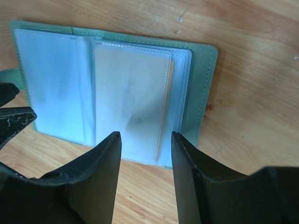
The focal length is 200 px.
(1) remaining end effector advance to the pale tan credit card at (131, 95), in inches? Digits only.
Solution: 0.9
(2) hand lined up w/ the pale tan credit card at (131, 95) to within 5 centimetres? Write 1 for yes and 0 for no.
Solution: 1
